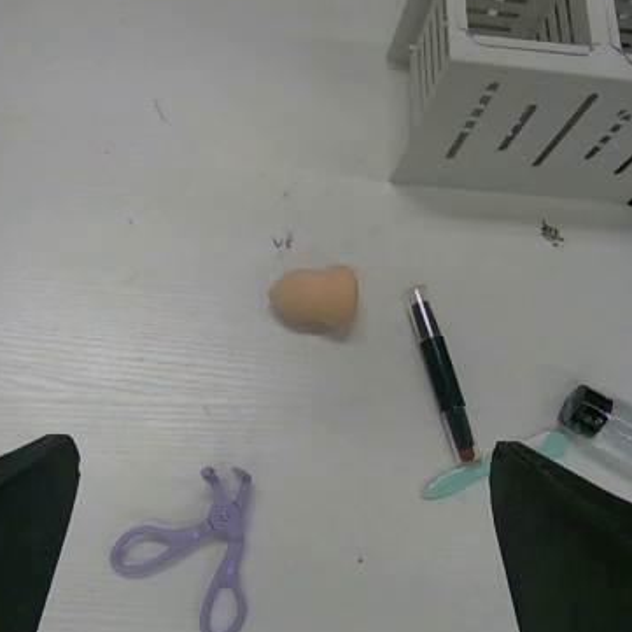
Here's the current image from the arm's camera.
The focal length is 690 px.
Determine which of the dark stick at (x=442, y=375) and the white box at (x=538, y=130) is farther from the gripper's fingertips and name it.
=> the white box
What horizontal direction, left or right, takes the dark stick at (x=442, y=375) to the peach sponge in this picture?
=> left
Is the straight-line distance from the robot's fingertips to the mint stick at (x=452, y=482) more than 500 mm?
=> no
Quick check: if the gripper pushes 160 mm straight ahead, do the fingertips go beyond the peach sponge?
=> no
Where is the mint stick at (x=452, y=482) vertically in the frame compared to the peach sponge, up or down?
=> down
